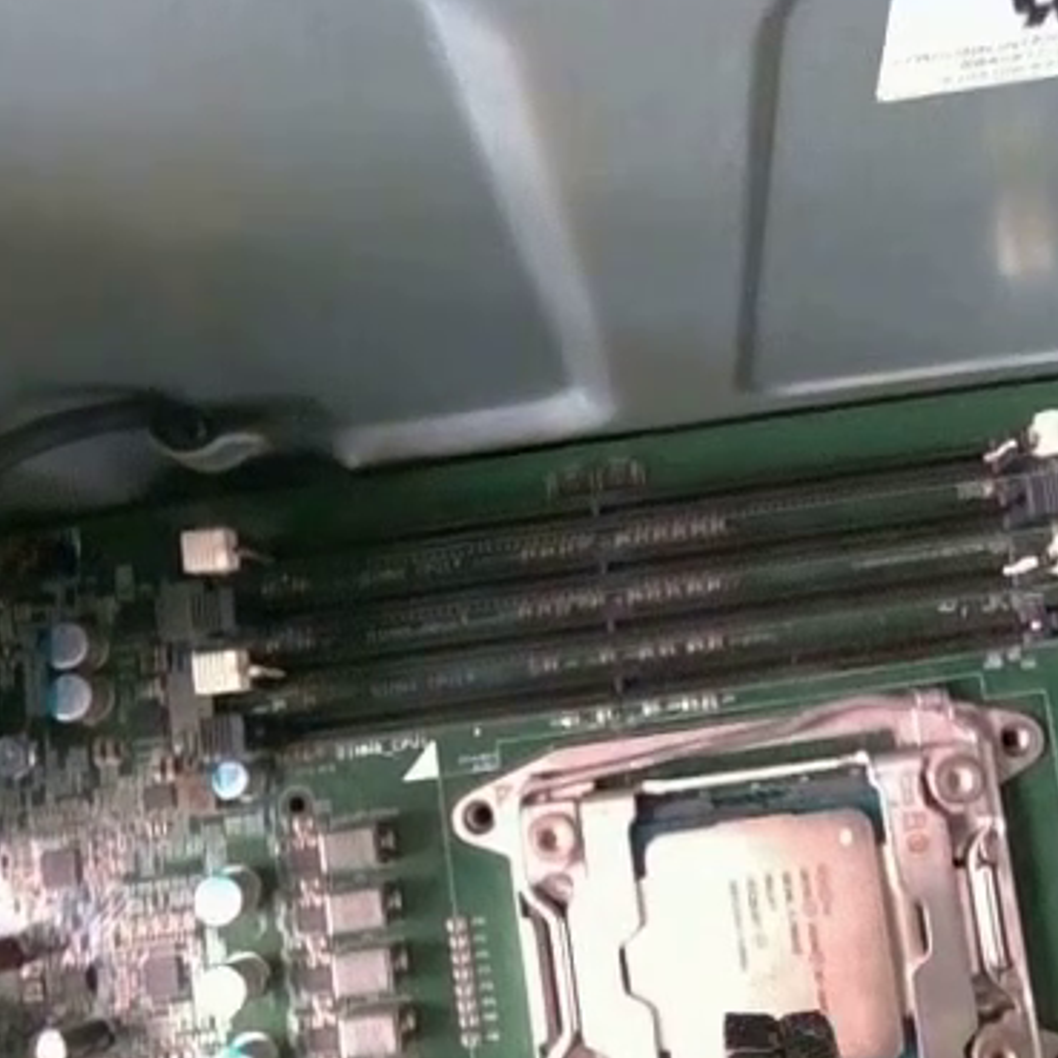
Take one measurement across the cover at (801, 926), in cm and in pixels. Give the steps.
Real size ≈ 8.3 cm
Edges: (525, 969), (1012, 895)
Size in pixels = √((1012 − 525)² + (969 − 895)²) = 493 px
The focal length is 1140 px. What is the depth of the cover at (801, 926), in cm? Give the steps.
Distance from the camera = focal length × real size / size in pixels = 1140 × 8.3 / 493 = 19.2 cm
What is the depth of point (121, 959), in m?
0.196
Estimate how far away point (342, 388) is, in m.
0.177
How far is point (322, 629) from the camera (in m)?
0.200
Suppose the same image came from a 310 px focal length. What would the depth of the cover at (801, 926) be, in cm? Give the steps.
Distance from the camera = focal length × real size / size in pixels = 310 × 8.3 / 493 = 5.2 cm
